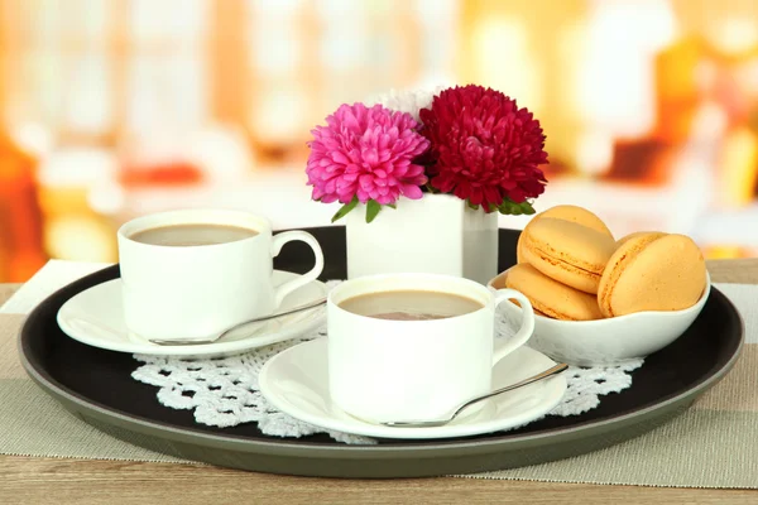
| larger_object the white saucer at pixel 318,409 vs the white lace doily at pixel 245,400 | white lace doily |
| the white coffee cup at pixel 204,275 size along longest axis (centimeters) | 10.7 |
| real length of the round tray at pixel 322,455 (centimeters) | 32.5 |
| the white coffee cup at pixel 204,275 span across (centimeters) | 6.7 |
